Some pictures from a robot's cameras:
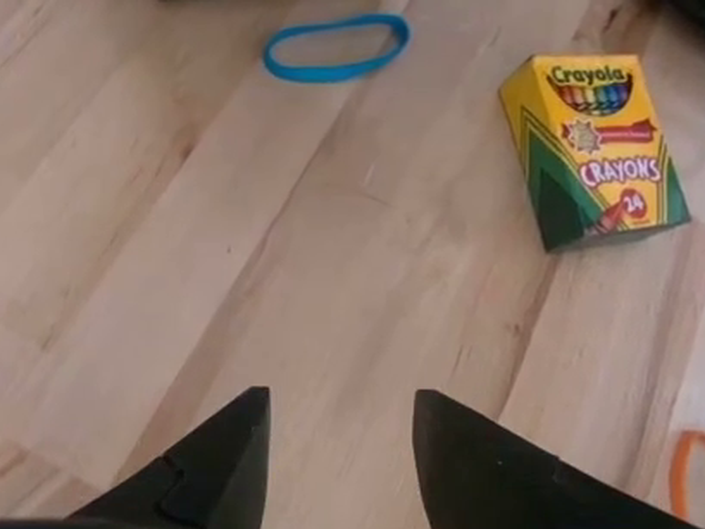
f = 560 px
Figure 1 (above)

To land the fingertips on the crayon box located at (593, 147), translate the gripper 136mm to the right, 36mm up and 194mm forward.
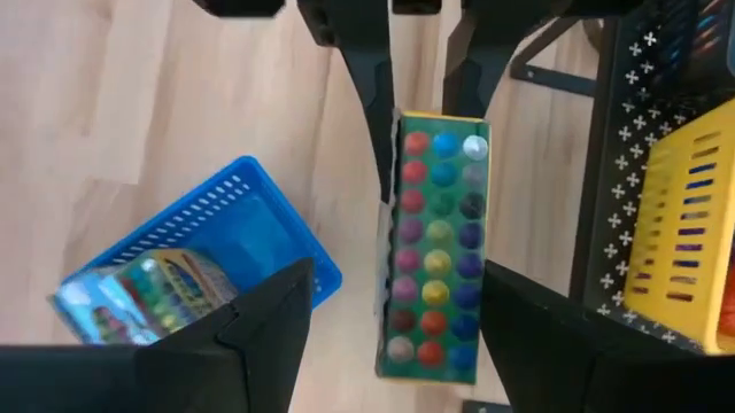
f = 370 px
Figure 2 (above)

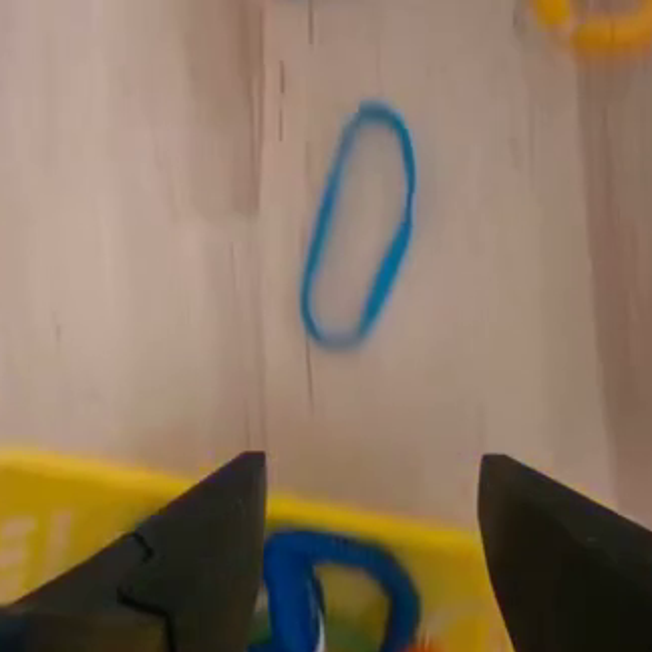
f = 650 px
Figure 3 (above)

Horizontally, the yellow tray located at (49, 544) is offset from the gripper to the left.
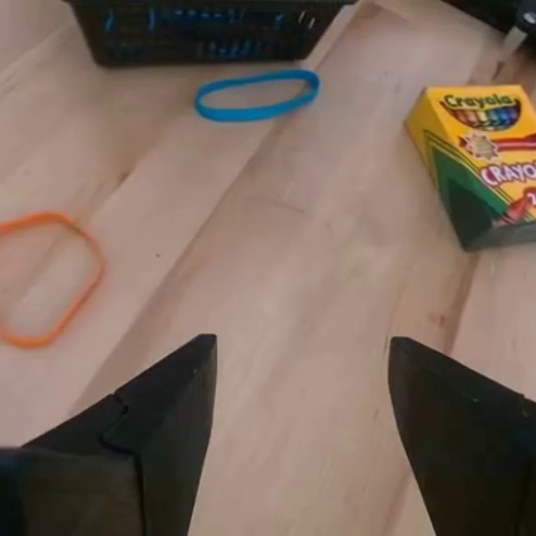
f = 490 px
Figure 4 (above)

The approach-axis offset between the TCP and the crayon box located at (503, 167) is 173mm.
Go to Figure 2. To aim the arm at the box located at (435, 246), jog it 8mm to the right and 13mm up.
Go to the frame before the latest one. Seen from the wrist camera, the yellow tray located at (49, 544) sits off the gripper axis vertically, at 50mm down.
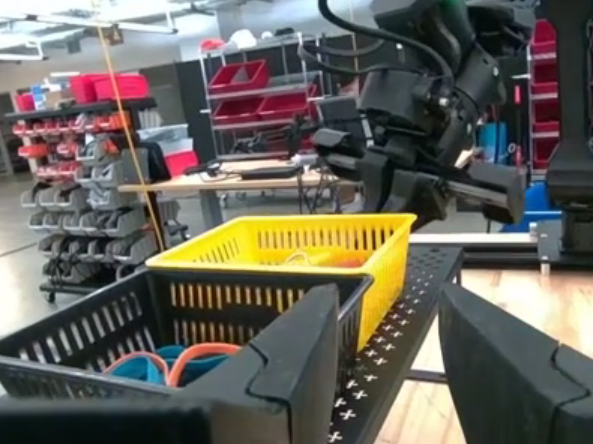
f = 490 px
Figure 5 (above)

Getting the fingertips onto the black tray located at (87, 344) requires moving 154mm to the left, 99mm down and 133mm forward.
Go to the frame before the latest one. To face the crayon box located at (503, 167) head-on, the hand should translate 120mm to the right and 16mm up.
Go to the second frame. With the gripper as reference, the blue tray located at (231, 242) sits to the left.
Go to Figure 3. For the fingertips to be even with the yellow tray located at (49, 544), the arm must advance 50mm.
